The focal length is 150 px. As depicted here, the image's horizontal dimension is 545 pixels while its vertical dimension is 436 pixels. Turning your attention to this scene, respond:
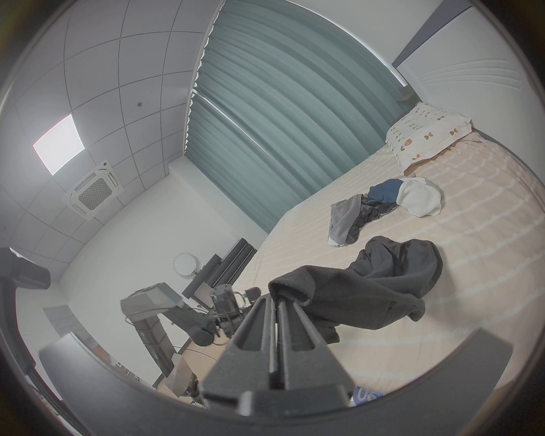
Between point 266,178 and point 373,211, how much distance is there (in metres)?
1.96

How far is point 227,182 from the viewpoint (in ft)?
9.58

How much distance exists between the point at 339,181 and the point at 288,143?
864 millimetres

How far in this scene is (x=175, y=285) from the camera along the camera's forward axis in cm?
247.6

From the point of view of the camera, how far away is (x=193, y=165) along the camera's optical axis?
3090 mm

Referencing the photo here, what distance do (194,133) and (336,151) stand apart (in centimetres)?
256.6

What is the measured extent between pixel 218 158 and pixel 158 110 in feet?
4.41

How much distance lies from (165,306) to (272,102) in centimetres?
198.9

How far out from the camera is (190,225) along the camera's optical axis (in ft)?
9.83

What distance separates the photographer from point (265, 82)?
1318 millimetres

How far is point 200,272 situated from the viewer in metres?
2.51

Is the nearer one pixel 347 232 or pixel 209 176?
pixel 347 232

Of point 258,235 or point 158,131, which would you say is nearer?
point 158,131

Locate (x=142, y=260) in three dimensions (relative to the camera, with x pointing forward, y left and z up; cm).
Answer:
(230.6, 260.1, -85.7)

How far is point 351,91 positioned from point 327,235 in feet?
4.59

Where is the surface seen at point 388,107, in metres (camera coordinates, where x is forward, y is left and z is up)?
(0.942, -1.093, 1.037)

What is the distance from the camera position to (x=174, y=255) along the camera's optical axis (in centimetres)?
265.9

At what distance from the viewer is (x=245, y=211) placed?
3262 mm

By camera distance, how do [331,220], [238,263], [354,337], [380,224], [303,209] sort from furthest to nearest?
[238,263] → [303,209] → [331,220] → [380,224] → [354,337]

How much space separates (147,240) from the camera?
8.098 feet

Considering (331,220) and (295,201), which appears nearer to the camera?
(331,220)

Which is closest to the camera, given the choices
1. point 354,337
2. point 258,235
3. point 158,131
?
point 354,337

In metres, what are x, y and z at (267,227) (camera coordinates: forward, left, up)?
(3.240, 0.092, -0.207)
